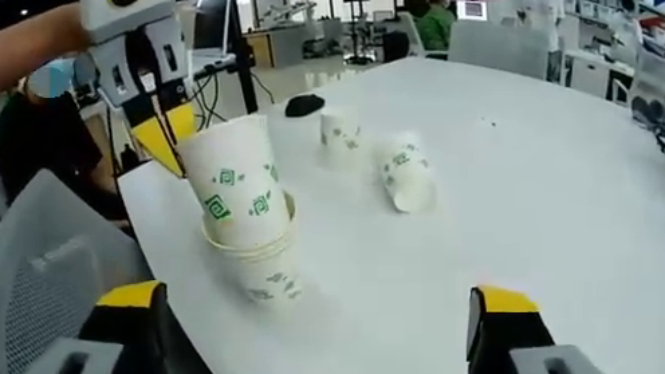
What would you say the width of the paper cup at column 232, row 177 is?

The span of the paper cup at column 232, row 177 from edge to edge is 55 mm.

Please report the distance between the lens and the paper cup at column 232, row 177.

The camera is separated from the paper cup at column 232, row 177 by 169 mm.

